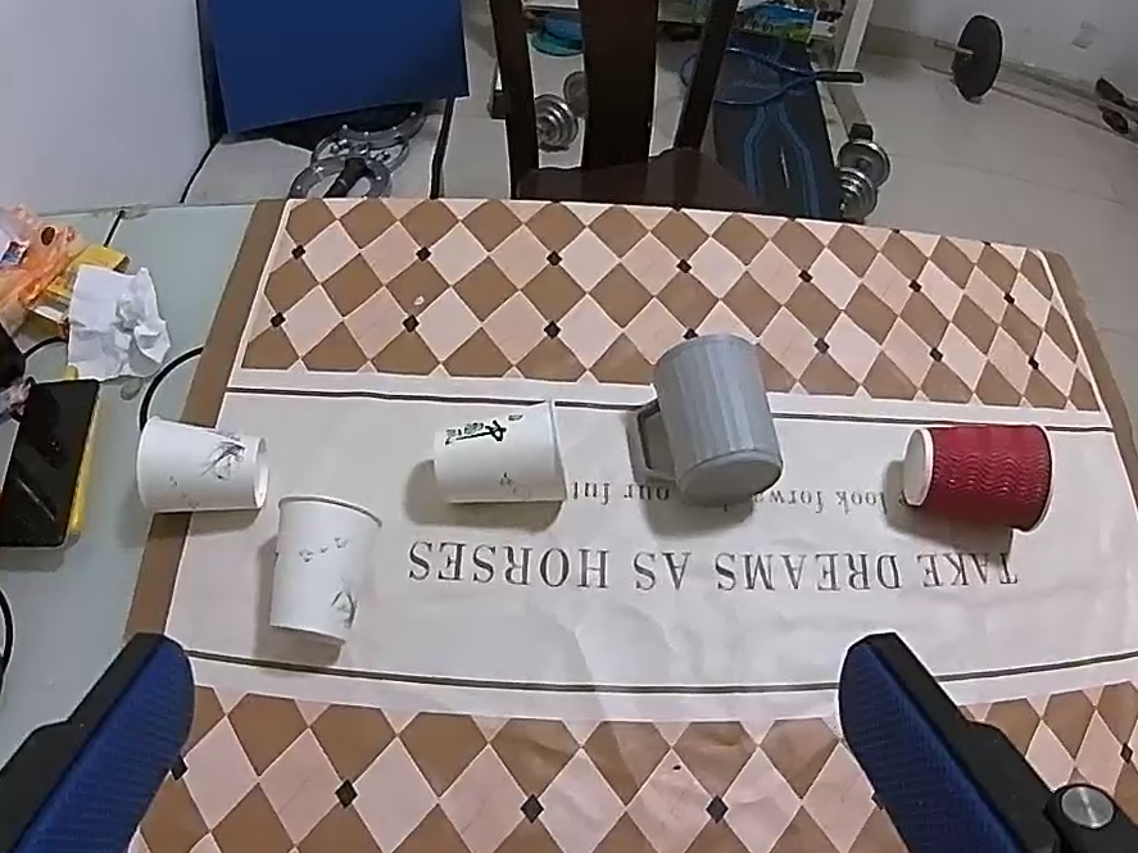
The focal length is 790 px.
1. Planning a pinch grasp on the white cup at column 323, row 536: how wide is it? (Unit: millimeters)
61 mm wide.
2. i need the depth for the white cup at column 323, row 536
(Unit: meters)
Roughly 0.494 m from the viewpoint.
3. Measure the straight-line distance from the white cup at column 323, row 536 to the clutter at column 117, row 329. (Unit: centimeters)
I'd say 32.6 cm.
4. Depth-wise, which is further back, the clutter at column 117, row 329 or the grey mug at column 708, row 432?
The clutter, by depth.
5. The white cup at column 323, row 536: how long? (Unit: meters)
About 0.089 m, I think.
